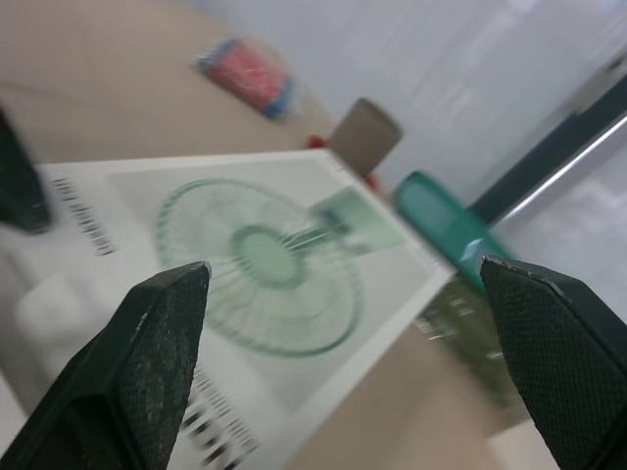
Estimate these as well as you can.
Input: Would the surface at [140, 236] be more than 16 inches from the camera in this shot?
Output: No
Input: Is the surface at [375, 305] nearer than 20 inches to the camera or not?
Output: Yes
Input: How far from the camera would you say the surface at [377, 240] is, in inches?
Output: About 11.0 inches
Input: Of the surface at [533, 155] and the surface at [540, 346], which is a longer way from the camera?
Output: The surface at [533, 155]
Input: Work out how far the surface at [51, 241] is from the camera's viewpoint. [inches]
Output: About 5.6 inches
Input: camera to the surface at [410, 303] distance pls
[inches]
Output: About 9.8 inches
